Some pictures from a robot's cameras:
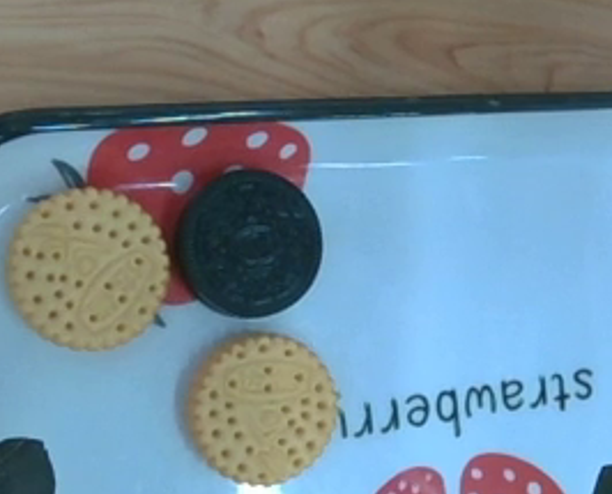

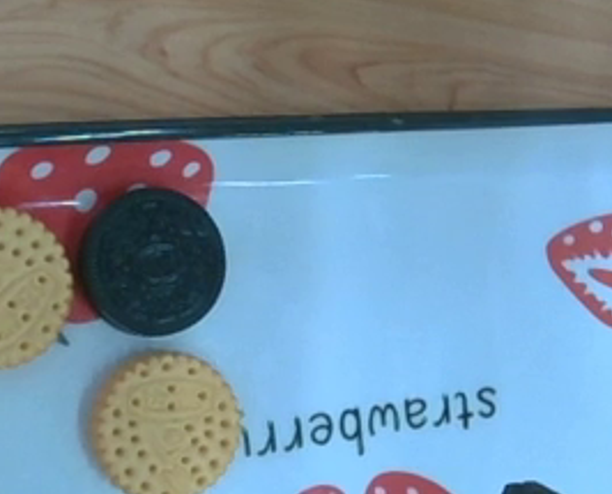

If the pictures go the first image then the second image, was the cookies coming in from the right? Yes.
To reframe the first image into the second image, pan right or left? Right.
